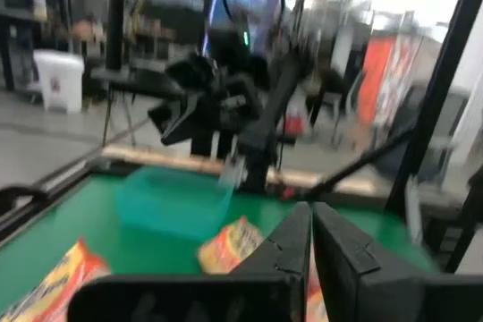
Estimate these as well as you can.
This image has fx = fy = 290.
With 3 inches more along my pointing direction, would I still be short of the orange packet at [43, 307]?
Yes.
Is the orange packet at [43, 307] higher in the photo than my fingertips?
No.
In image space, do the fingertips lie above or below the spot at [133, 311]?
Above.
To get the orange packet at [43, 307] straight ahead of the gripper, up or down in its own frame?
Down.
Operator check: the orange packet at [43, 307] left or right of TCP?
Left.
